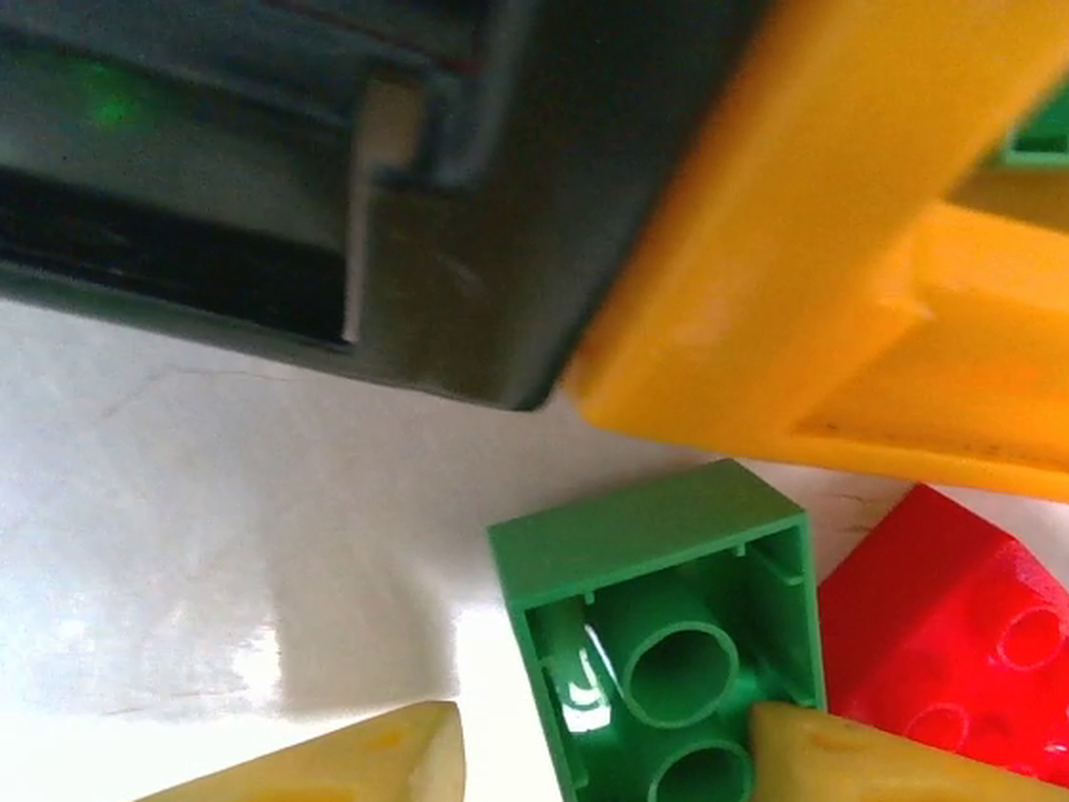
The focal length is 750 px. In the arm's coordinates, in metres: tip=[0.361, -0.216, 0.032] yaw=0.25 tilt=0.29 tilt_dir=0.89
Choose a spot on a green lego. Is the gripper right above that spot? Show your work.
Green lego: pixel (662, 610)
Spot straight below the gripper: (605, 742)
Offset right in the picture ≈ 0.004 m
Offset up in the picture ≈ 0.023 m
Picture right, in the arm's axes = (cos(yaw), sin(yaw)) = (cos(0.25), sin(0.25)) = (0.969, 0.247)
Picture up, in the arm's axes = (-sin(yaw), cos(yaw)) = (-0.247, 0.969)
Move = offset right × picture right + offset up × picture up = 0.004 × (0.969, 0.247) + 0.023 × (-0.247, 0.969) = (-0.002, 0.023) m
Goal = tip + move = (0.361, -0.216) + (-0.002, 0.023) = (0.359, -0.193) m
Length of the move = √((-0.002)² + 0.023²) = 0.023 m
Lined up (within 0.02 m)? 0.023 ≥ 0.02, so no
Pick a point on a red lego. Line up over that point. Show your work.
Red lego: pixel (959, 648)
Spot straight below the gripper: (605, 742)
Offset right in the picture ≈ 0.042 m
Offset up in the picture ≈ 0.012 m
Picture right, in the arm's axes = (cos(yaw), sin(yaw)) = (cos(0.25), sin(0.25)) = (0.969, 0.247)
Picture up, in the arm's axes = (-sin(yaw), cos(yaw)) = (-0.247, 0.969)
Move = offset right × picture right + offset up × picture up = 0.042 × (0.969, 0.247) + 0.012 × (-0.247, 0.969) = (0.038, 0.022) m
Goal = tip + move = (0.361, -0.216) + (0.038, 0.022) = (0.399, -0.194) m
Length of the move = √(0.038² + 0.022²) = 0.044 m
Lined up already (within 0.02 m)? 0.044 ≥ 0.02, so no
